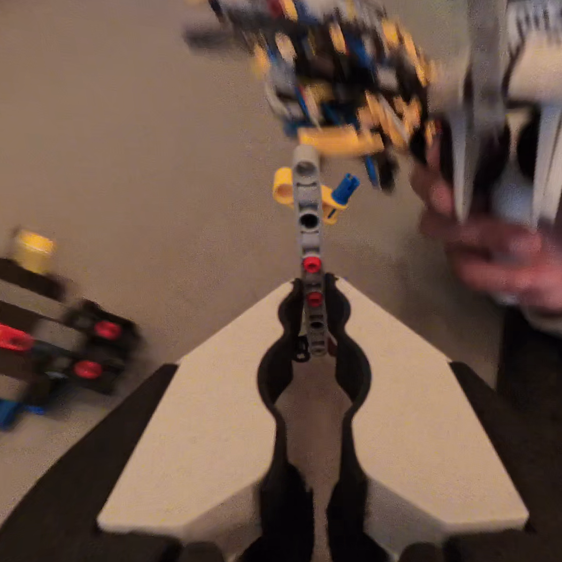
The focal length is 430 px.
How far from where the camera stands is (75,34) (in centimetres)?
27.5

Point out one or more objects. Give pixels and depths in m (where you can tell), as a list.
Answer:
- yellow connector (286, 185)
- grey perforated beam (309, 252): 0.130 m
- grey table (0, 86): 0.232 m
- blue pin (345, 189): 0.131 m

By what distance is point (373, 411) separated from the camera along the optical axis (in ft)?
0.262

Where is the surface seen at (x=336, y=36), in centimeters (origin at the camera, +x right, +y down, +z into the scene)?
(4.6, -18.6, 35.3)

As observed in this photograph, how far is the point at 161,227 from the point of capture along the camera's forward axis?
0.224 m

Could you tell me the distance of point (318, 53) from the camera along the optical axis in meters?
0.331

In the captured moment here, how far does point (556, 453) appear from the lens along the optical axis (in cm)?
22.1

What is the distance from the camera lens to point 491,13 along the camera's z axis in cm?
10.4

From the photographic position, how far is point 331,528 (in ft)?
0.563

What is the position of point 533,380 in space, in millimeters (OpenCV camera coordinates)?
(159, 63, 250)

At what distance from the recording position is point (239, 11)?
1.171ft
